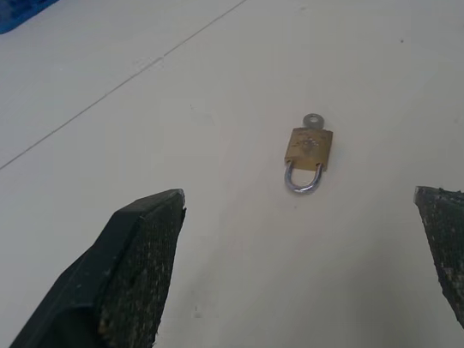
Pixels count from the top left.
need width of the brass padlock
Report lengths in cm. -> Around 2cm
